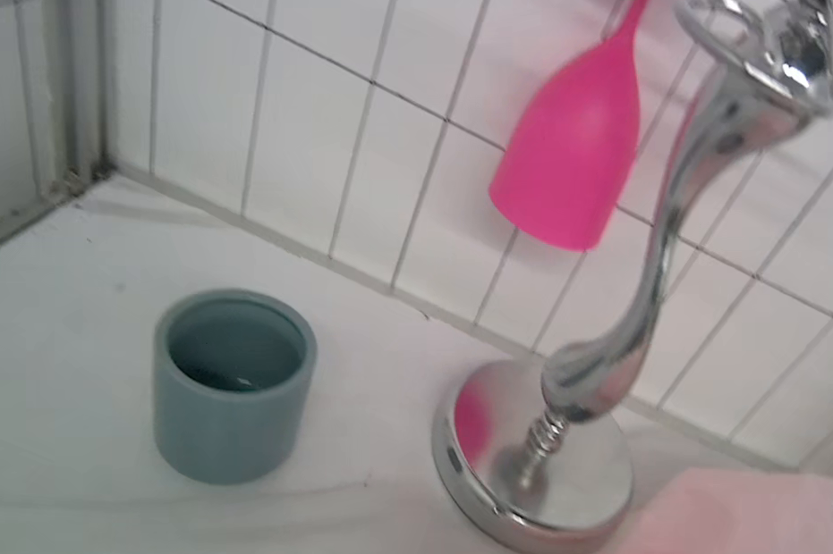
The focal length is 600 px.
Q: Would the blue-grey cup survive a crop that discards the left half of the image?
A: no
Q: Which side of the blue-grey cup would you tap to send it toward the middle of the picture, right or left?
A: left
